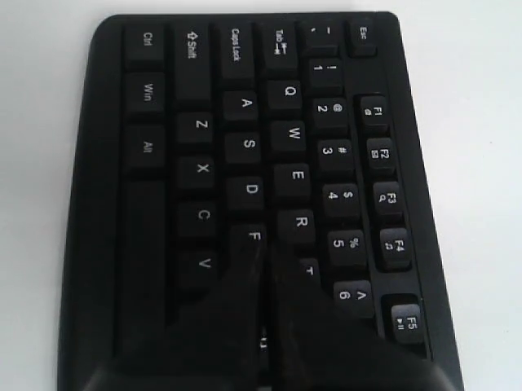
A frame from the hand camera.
Prompt: Give the end-effector-frame move to the keyboard at pixel <232, 129>, all three parts. I need it in centimetres.
Response: 1.2 cm to the left / 3.5 cm up / 6.2 cm forward

